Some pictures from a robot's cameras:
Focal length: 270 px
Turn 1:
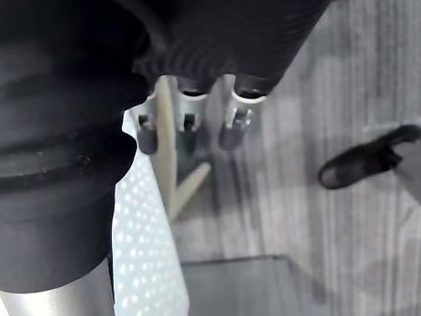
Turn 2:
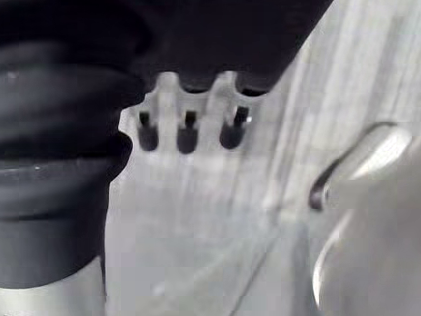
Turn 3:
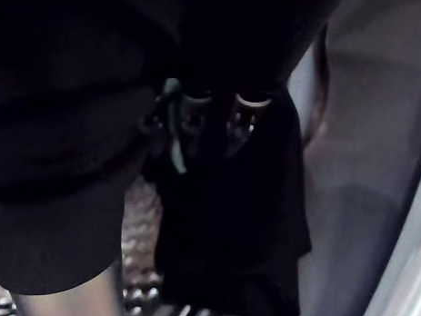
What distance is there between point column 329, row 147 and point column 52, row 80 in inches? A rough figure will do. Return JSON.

{"result_in": 5}

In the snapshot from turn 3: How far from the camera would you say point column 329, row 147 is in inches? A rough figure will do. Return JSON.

{"result_in": 5}

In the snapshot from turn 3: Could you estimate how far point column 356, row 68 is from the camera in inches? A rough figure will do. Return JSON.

{"result_in": 5}

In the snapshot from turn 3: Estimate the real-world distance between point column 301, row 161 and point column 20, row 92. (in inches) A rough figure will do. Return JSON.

{"result_in": 4}

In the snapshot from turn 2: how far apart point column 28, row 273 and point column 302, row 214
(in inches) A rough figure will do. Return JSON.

{"result_in": 24}

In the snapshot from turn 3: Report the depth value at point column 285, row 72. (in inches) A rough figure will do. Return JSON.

{"result_in": 3}

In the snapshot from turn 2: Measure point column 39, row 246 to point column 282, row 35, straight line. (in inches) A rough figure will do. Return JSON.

{"result_in": 3}

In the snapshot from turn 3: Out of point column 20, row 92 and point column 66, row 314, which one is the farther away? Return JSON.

{"result": "point column 66, row 314"}

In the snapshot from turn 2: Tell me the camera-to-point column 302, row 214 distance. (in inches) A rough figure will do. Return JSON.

{"result_in": 24}

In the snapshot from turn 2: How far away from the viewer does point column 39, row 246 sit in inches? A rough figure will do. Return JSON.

{"result_in": 2}

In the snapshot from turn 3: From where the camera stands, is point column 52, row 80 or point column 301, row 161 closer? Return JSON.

{"result": "point column 52, row 80"}

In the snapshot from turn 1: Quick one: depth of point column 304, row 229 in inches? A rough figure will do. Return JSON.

{"result_in": 27}

